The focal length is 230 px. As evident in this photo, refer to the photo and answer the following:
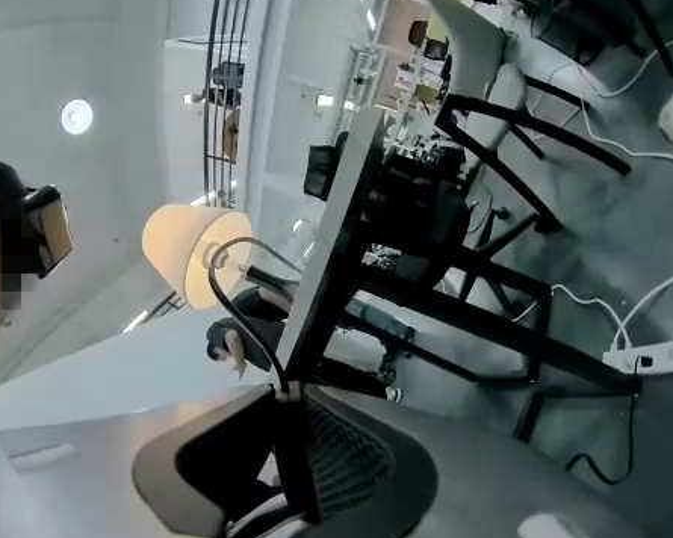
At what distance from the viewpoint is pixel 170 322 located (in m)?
1.90

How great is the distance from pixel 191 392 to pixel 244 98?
3390 mm

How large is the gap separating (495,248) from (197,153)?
15.538 ft

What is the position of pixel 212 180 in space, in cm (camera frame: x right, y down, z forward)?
(-218.1, -163.0, 359.2)

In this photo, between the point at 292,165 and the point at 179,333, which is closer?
the point at 179,333

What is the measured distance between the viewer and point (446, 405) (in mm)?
928

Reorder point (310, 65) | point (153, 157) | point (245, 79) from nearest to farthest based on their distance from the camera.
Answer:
1. point (245, 79)
2. point (310, 65)
3. point (153, 157)

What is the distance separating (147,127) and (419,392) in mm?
5196

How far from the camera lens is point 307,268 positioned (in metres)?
0.18

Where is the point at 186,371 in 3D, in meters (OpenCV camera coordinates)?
(-1.227, 0.866, 1.553)

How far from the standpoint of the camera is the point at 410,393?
50.75 inches

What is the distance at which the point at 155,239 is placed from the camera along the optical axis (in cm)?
33.2

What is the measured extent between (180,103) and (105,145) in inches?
59.79

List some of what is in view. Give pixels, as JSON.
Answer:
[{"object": "white power strip", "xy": [640, 355]}]

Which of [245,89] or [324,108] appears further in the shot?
[324,108]

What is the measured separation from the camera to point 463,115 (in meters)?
1.77

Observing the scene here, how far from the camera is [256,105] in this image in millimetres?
2539

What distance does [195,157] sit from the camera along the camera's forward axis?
3639 millimetres
